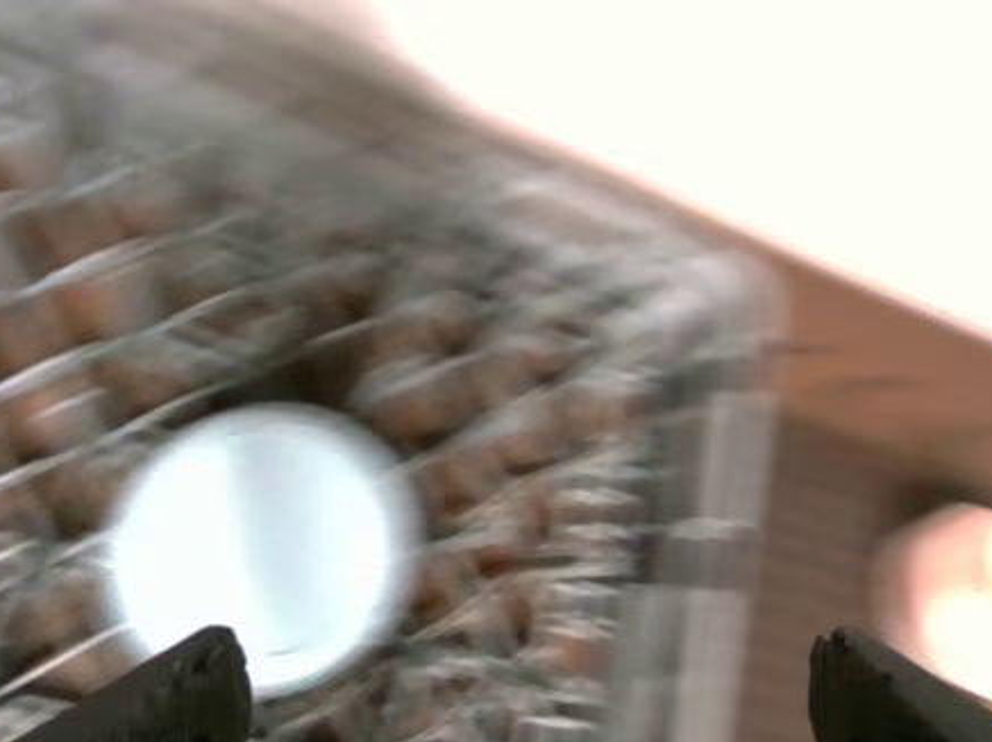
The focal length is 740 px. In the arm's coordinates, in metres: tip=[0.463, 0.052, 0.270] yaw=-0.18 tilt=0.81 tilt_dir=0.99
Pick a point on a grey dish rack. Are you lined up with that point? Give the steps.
Grey dish rack: at (343, 184)
Where the gripper would land if it went straight down: (315, 631)
Error right in the image ≈ 0.003 m
Error up in the image ≈ 0.213 m
Image right, in the arm's axes = (cos(yaw), sin(yaw)) = (cos(-0.18), sin(-0.18)) = (0.984, -0.179)
Image up, in the arm's axes = (-sin(yaw), cos(yaw)) = (0.179, 0.984)
Move = error right · image right + error up · image up = 0.003 · (0.984, -0.179) + 0.213 · (0.179, 0.984) = (0.041, 0.209) m
Target = tip + move = (0.463, 0.052) + (0.041, 0.209) = (0.504, 0.261) m
Distance to move = √(0.041² + 0.209²) = 0.213 m
Lined up (within 0.02 m)? 0.213 ≥ 0.02, so no
